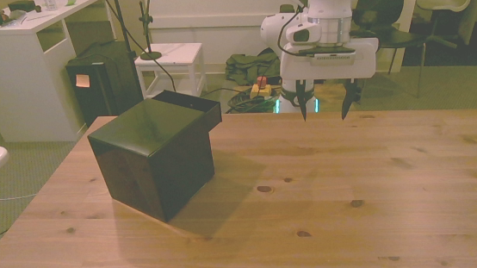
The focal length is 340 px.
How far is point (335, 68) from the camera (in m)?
0.696
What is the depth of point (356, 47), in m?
0.675
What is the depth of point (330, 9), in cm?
62.7
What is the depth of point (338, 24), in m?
0.635
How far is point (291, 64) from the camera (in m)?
0.699
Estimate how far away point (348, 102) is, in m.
0.734
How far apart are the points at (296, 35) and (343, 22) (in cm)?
8.9
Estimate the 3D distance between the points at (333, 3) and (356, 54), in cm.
11.9
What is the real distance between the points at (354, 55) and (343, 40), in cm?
4.9
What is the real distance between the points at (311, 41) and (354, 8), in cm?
15.2
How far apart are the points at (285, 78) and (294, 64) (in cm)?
3.5
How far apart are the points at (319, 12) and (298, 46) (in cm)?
7.4
